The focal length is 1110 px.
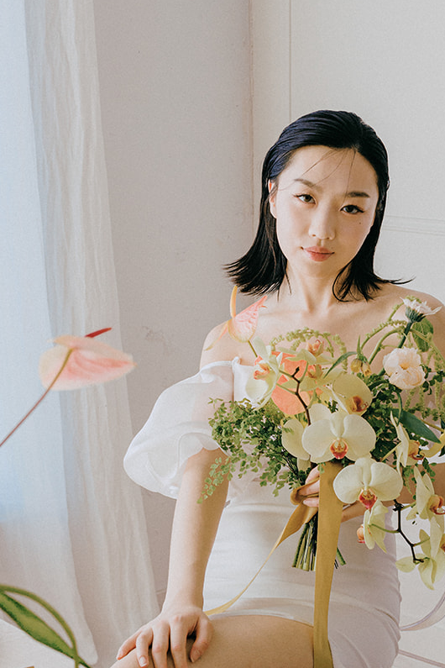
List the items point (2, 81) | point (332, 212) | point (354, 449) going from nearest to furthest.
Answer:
point (354, 449)
point (332, 212)
point (2, 81)

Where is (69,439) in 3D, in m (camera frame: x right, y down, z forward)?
(-0.41, 0.28, 2.98)

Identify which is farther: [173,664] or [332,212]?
[332,212]

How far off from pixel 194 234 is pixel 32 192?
61cm

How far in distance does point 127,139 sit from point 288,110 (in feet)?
1.56

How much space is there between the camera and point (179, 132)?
3.23 m

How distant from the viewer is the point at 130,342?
321 centimetres

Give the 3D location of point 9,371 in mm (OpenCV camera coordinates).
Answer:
(-545, 97, 2845)

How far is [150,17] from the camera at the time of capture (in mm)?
3144

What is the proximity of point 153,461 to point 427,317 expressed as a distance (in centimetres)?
54

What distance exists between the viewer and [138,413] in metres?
3.22

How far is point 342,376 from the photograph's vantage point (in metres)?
1.25

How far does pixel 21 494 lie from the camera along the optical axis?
2.89m

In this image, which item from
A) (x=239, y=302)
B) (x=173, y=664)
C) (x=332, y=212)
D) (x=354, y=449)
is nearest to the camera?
(x=354, y=449)

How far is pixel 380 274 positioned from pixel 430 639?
0.99m

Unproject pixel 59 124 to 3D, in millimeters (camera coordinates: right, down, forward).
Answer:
(-416, -528, 2881)

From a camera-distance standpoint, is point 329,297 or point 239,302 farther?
point 239,302

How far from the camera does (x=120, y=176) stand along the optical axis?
3129mm

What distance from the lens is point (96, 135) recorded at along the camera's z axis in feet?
9.53

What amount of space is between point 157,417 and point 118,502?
42.7 inches

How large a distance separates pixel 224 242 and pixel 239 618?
186 centimetres

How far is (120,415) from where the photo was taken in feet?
9.85

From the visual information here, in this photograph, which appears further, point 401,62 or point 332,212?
point 401,62
